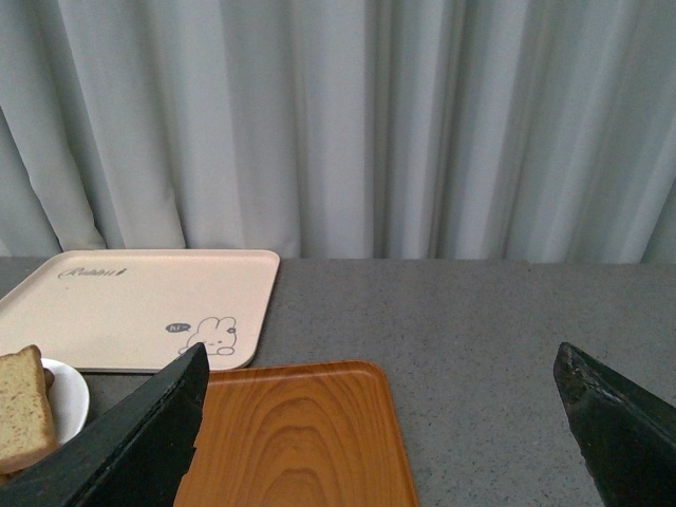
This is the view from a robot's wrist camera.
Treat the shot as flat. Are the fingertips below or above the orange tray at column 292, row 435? above
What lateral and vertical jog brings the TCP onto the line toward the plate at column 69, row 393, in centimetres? left 28.0, down 25.8
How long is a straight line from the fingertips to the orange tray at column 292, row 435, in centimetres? 34.3
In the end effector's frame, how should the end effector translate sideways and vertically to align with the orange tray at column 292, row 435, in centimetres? left 5.4, down 28.1
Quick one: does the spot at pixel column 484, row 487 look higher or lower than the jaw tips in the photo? lower
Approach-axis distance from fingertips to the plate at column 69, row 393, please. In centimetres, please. 21.8
